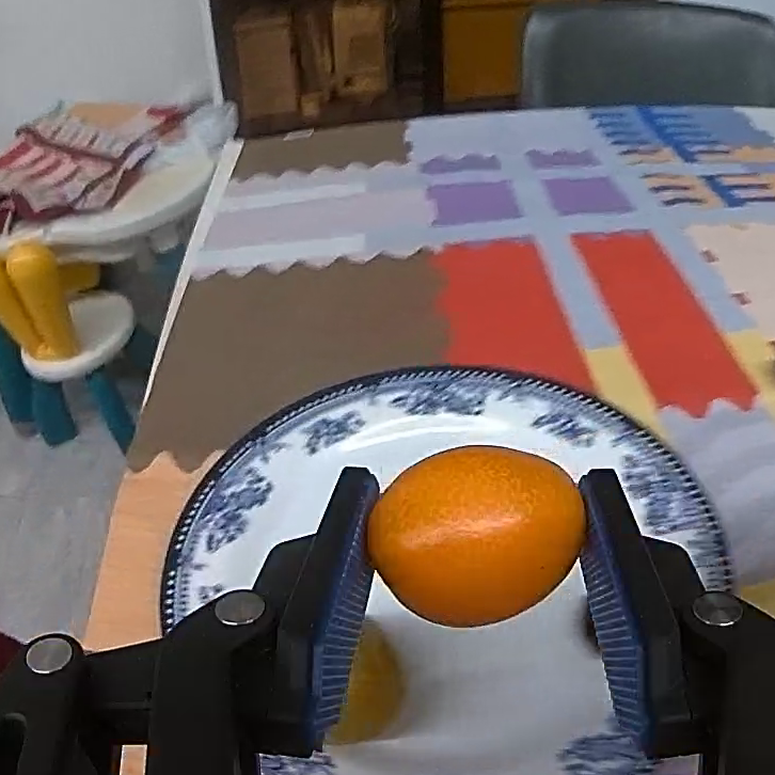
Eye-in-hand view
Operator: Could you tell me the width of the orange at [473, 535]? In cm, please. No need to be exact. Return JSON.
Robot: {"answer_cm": 4}
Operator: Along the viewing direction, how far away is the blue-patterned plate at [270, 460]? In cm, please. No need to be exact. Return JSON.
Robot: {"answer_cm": 28}
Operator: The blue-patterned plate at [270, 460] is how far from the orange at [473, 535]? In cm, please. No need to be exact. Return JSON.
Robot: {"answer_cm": 21}
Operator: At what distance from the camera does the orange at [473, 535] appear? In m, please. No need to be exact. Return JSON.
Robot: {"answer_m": 0.09}
